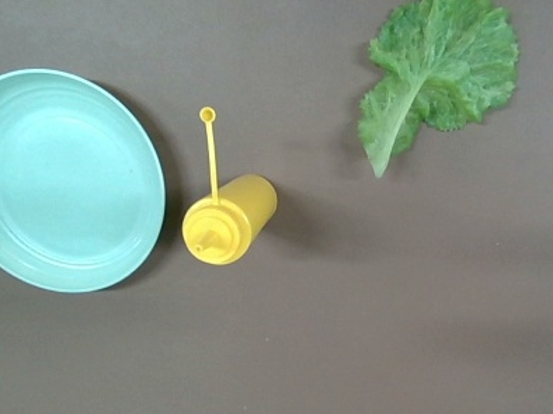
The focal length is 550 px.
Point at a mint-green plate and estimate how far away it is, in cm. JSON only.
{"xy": [55, 171], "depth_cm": 49.8}
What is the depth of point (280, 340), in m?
0.546
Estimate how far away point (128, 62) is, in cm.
47.4
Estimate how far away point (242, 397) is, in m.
0.567
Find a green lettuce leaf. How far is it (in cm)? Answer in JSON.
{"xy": [444, 48], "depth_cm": 44.5}
